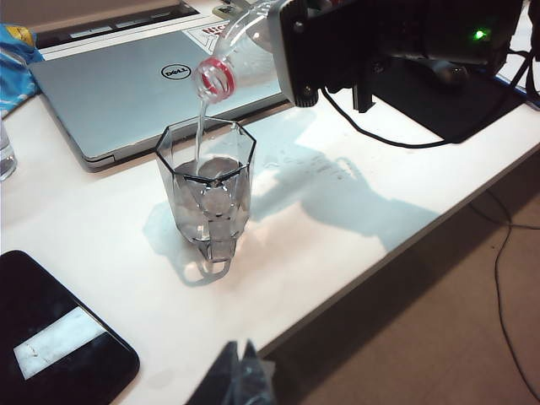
From this vantage point, how far off is pixel (253, 55)? Reply in plain English.
The distance from the camera to pixel (253, 55) is 0.293 m.

What's the straight distance from the closed Dell laptop at pixel (127, 84) over to pixel (355, 31)? Reply in plain English.
Measured point to point, the closed Dell laptop at pixel (127, 84) and pixel (355, 31) are 0.330 m apart.

I'd like the distance from the camera to the closed Dell laptop at pixel (127, 84). Reply in plain English.
The z-distance from the camera to the closed Dell laptop at pixel (127, 84) is 0.497 m.

For pixel (182, 383) and pixel (447, 232), whose distance to the camera is larger? Reply in plain English.
Ranking pixel (182, 383) and pixel (447, 232) by depth, the farther comes out as pixel (447, 232).

What's the camera depth reading for pixel (215, 72)? Reply in plain English.
Looking through the camera, pixel (215, 72) is about 0.289 m away.

